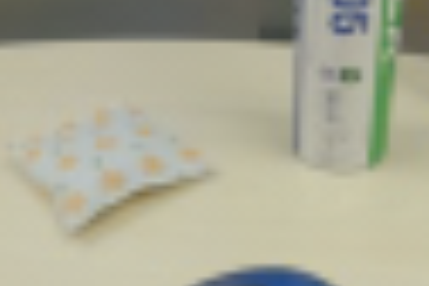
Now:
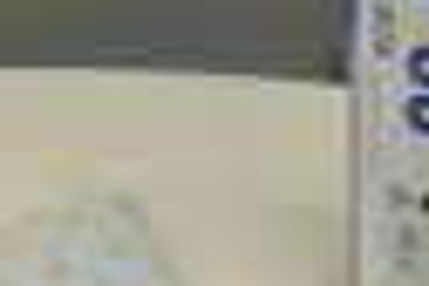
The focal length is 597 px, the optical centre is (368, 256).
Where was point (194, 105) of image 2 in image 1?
[165, 58]
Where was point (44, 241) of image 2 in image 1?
[87, 131]
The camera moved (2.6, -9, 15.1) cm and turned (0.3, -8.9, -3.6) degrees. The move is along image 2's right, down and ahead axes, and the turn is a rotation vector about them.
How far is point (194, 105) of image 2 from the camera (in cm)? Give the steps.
In image 1: (165, 58)
Lens distortion: too large to triangulate
Depth by eye ≈ 40.7 cm
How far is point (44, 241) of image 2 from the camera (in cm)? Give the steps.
In image 1: (87, 131)
Lens distortion: too large to triangulate
Depth by eye ≈ 26.0 cm
